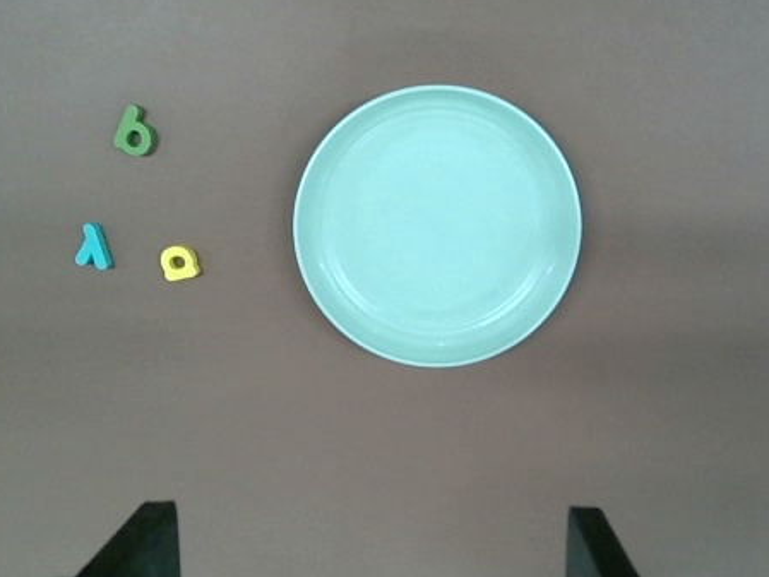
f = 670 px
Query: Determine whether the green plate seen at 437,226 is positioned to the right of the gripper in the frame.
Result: yes
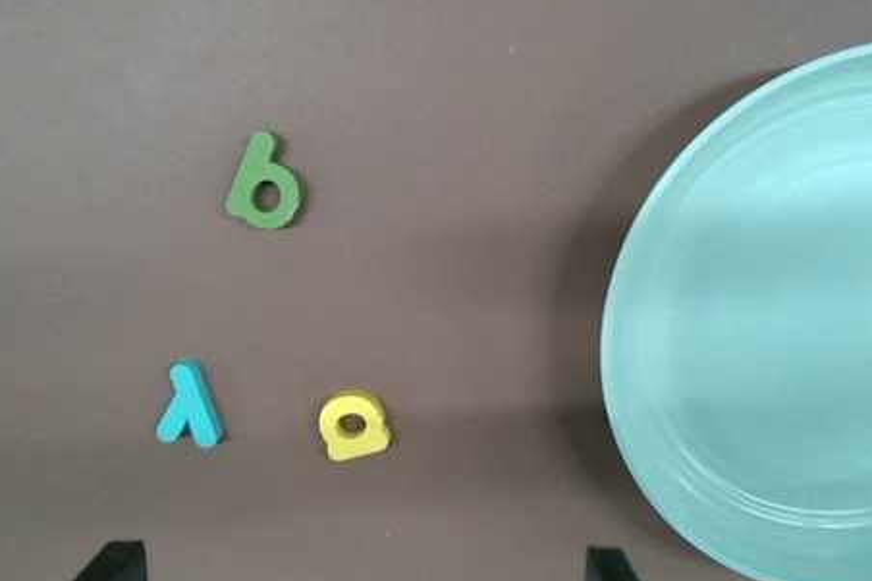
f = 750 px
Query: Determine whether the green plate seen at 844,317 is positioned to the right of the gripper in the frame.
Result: yes
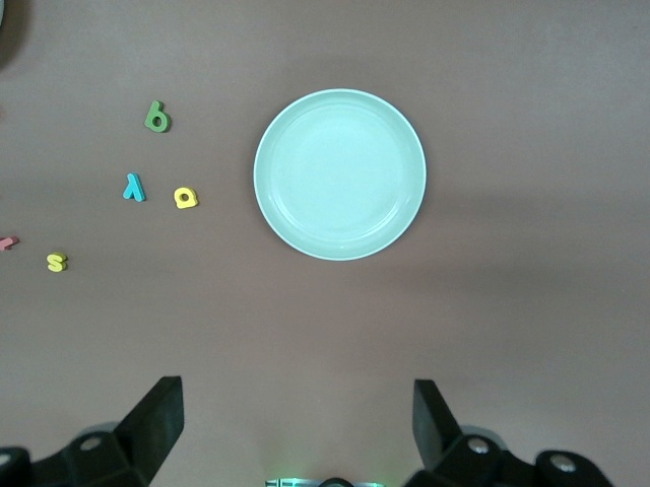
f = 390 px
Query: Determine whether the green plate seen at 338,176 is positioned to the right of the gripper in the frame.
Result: yes
